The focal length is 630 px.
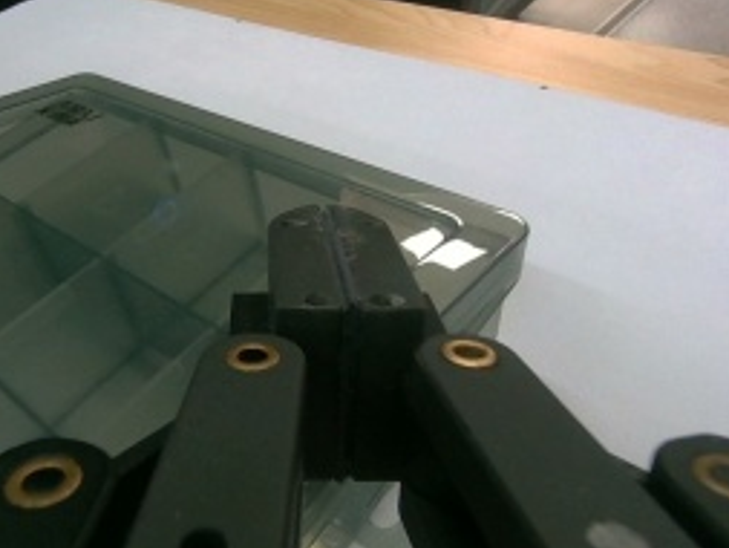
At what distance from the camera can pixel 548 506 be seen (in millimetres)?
54

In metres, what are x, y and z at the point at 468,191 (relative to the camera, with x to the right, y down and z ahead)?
(0.040, -0.032, 0.255)

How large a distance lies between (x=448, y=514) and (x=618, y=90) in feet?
1.017

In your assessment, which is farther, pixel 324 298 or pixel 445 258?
pixel 445 258

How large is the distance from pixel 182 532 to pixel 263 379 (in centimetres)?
2.3

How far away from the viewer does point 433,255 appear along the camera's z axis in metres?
0.163

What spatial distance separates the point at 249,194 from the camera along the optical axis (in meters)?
0.204

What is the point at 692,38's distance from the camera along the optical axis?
1.771m

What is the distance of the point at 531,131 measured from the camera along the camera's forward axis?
27.9 cm

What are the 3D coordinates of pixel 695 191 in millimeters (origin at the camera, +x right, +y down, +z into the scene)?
(118, -30, 244)

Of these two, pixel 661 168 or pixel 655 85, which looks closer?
pixel 661 168

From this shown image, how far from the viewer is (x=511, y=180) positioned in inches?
10.12

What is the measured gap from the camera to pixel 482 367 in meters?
0.075

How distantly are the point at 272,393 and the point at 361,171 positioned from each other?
13.9 centimetres

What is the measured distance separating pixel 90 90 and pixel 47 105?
19 mm

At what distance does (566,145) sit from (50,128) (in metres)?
0.208

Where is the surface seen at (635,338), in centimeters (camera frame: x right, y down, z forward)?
(8.0, 1.9, 19.9)

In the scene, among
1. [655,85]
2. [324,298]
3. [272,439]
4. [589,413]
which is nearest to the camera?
[272,439]

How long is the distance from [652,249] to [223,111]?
204 millimetres

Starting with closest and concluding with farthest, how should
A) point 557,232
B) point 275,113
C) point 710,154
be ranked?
point 557,232 < point 710,154 < point 275,113

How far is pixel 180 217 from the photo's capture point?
7.67 inches

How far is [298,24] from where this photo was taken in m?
0.427
